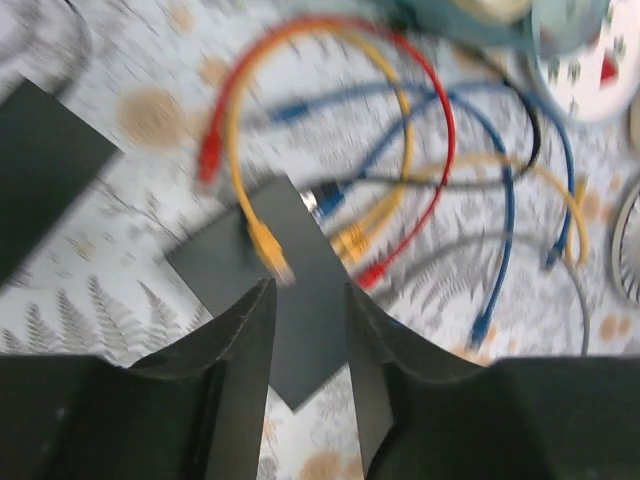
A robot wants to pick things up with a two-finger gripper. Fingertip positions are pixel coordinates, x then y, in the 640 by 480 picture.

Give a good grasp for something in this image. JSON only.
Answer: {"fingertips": [[233, 249], [279, 227]]}

